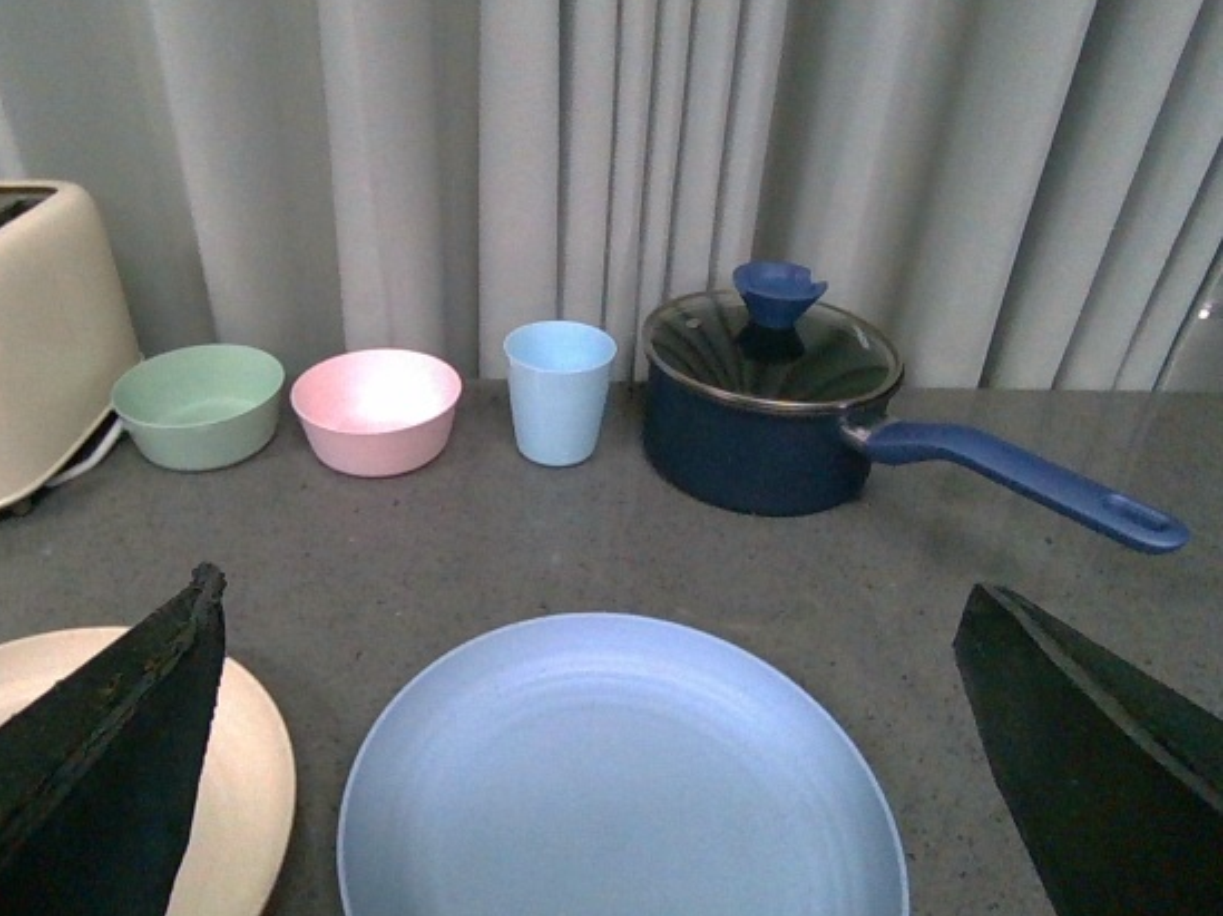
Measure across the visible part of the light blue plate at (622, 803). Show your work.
Real size ~ 21.9 cm
Edges: (350, 773), (874, 773)
Size in the image = 874 - 350 = 524 px
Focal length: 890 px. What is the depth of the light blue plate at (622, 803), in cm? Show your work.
Distance = focal length * real size / size in the image = 890 * 21.9 / 524 = 37.2 cm
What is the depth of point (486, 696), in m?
0.423
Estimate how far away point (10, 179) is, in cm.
64.6
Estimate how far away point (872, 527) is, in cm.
56.1
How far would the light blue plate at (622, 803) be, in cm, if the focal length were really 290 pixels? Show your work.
Distance = focal length * real size / size in the image = 290 * 21.9 / 524 = 12.1 cm
